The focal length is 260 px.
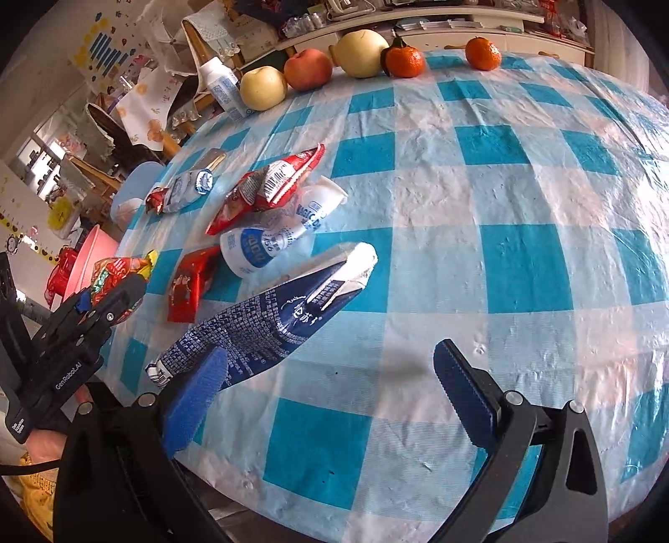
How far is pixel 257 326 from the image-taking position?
105 millimetres

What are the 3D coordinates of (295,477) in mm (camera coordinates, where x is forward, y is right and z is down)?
(108, -19, 114)

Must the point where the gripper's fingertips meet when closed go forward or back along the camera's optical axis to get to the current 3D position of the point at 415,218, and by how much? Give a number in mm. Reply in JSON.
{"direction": "forward", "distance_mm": 27}

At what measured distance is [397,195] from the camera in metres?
0.17

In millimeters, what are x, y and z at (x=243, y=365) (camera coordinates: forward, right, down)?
(113, -42, 45)

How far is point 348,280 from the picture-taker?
110 mm

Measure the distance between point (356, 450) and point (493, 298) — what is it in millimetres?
106

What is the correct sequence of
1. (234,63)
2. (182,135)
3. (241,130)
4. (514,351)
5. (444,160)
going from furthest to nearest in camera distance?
1. (182,135)
2. (234,63)
3. (241,130)
4. (444,160)
5. (514,351)

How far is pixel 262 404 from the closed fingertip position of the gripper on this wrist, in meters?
0.06

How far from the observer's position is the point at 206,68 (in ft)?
0.94

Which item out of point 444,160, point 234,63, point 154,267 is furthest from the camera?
point 234,63

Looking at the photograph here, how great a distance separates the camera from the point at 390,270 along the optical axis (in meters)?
0.15

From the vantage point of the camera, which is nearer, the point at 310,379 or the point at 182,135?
the point at 310,379

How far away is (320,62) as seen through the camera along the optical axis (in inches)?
11.45

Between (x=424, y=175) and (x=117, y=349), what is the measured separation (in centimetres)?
37.9

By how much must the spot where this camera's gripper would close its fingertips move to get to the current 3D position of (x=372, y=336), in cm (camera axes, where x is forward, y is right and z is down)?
(0.4, 2.1, -0.2)

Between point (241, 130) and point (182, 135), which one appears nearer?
point (241, 130)

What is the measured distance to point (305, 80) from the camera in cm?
31.0

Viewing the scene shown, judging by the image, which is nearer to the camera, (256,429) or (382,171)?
(256,429)

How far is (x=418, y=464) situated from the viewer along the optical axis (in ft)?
0.30

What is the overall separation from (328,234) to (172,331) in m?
0.16

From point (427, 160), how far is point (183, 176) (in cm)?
30.4

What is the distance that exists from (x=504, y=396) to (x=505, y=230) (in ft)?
0.35

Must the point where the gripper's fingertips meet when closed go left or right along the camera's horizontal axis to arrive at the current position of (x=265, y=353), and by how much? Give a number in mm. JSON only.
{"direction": "left", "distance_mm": 30}

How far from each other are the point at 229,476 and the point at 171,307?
0.462 ft

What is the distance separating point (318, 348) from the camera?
0.14m

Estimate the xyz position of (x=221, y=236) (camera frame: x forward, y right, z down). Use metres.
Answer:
(0.164, -0.074, -0.025)
